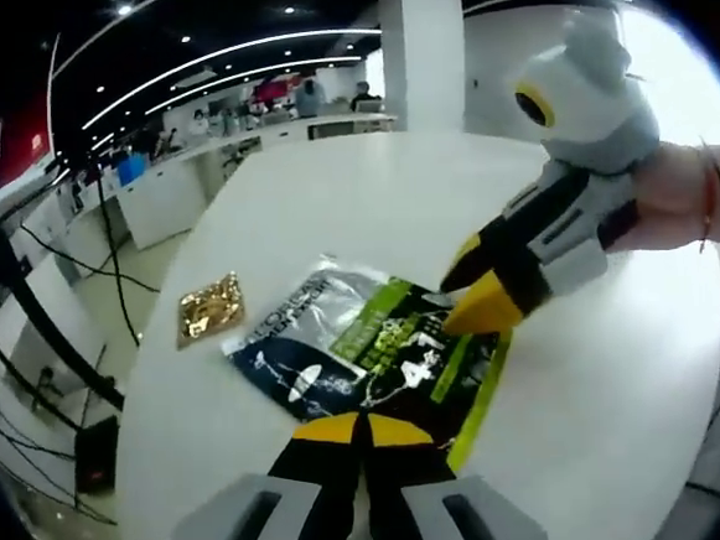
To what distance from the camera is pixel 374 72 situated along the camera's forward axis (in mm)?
3735

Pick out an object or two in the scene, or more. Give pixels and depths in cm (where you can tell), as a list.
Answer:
- small gold packet (210, 305): 19.3 cm
- dark blue packet (296, 344): 15.5 cm
- green packet (434, 351): 14.4 cm
- white table (601, 394)

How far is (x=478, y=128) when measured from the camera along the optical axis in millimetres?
2832

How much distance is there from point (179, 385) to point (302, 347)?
0.306ft

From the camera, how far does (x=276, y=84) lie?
3770 millimetres

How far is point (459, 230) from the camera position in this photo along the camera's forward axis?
258 mm

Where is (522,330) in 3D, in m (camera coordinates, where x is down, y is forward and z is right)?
(0.038, 0.151, 0.110)

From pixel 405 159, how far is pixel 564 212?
0.469 meters

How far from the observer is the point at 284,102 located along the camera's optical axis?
3985mm

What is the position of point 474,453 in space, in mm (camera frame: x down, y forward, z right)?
(86, 93, 54)

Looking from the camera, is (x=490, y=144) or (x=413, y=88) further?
(x=413, y=88)

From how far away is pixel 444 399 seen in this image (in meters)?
0.119

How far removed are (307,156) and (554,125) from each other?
625 millimetres

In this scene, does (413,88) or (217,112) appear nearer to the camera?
(413,88)

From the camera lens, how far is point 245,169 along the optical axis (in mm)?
634

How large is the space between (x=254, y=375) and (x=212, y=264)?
0.160 meters

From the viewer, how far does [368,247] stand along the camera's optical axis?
24.3 centimetres
